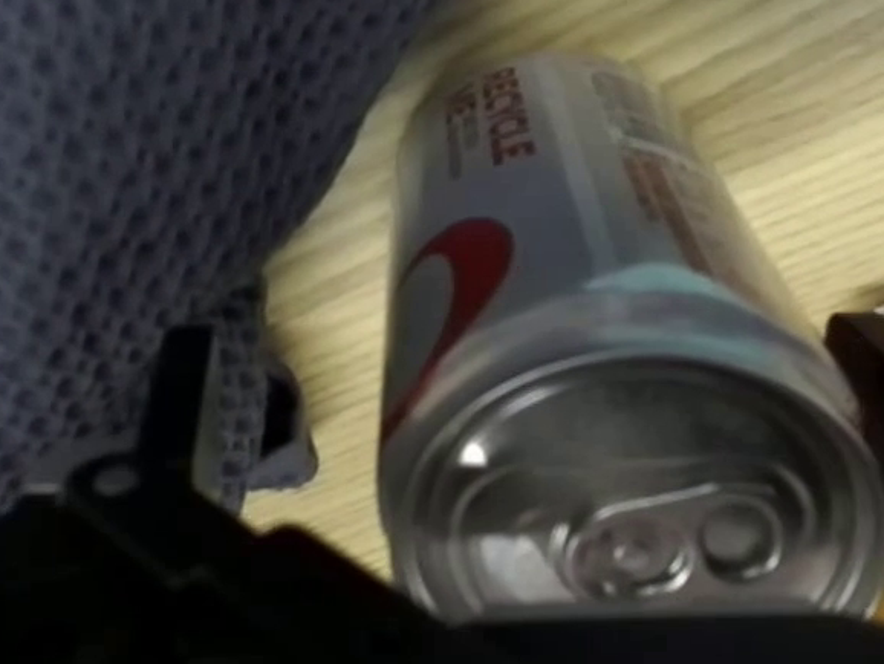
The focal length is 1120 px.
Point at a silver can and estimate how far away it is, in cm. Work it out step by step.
Location: (629, 467)
Edge pixels: (389, 338), (811, 333)
Size in pixels = √((811 - 389)² + (338 - 333)²) = 422 px
True size ≈ 4.9 cm
Depth = focal length × true size / size in pixels = 1120 × 4.9 / 422 = 13.0 cm
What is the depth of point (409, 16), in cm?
17.1
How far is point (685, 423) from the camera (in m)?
0.120
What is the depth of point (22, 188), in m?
0.153
